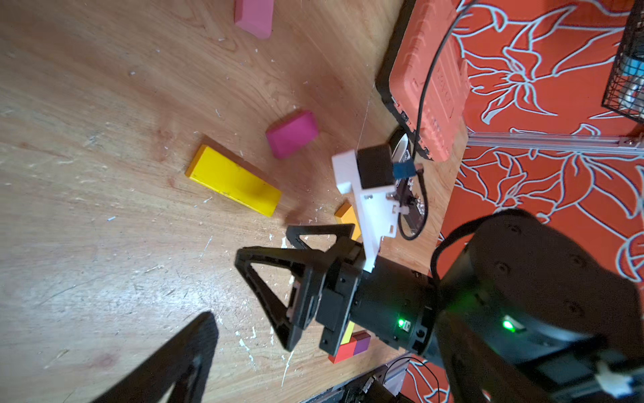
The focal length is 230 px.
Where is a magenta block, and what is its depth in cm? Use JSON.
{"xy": [291, 136], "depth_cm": 24.9}
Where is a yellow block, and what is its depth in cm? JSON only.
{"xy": [213, 171], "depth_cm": 19.8}
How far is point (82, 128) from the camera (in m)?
0.147
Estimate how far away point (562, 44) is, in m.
0.444
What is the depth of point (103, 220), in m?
0.162
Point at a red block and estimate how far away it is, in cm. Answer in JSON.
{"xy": [347, 349], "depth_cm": 42.2}
